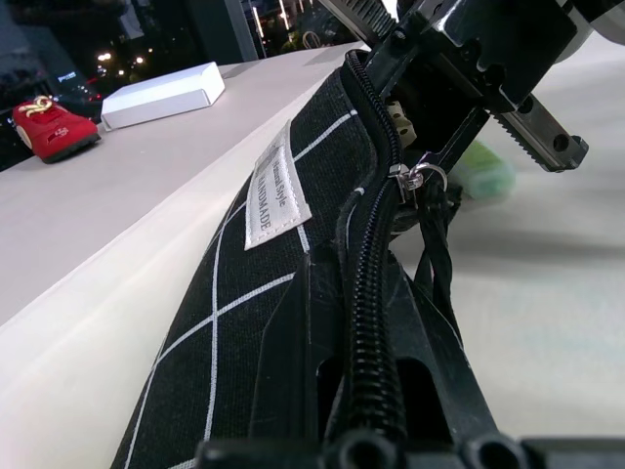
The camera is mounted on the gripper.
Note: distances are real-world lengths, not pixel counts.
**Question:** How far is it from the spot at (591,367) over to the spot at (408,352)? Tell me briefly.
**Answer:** Roughly 81 mm.

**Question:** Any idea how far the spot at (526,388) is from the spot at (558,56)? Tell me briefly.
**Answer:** Straight line: 98 mm.

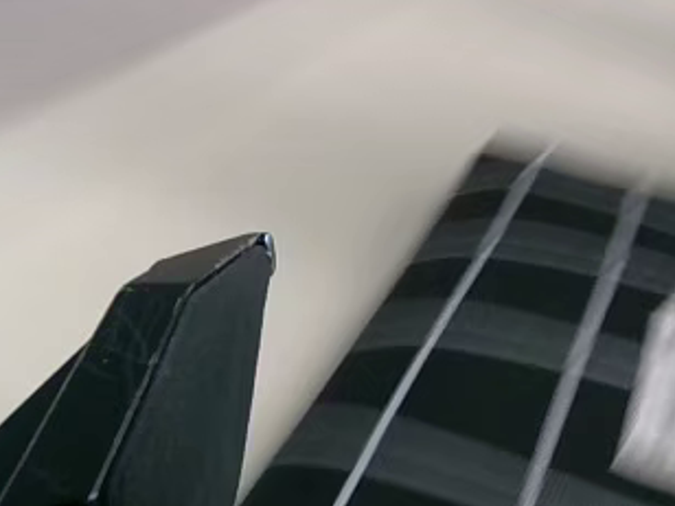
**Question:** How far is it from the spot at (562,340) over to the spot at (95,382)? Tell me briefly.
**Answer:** Roughly 195 mm.

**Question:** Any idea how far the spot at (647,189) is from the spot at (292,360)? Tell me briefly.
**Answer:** Straight line: 158 mm.

